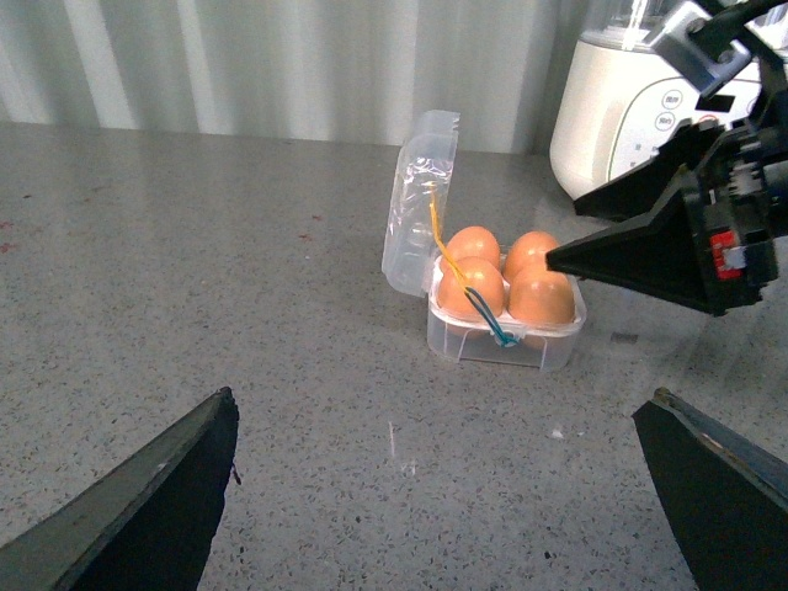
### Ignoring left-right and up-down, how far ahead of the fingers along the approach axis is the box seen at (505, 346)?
174 millimetres

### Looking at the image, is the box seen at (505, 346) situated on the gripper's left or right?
right

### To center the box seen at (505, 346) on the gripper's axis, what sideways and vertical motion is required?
right by 61 millimetres, then down by 107 millimetres

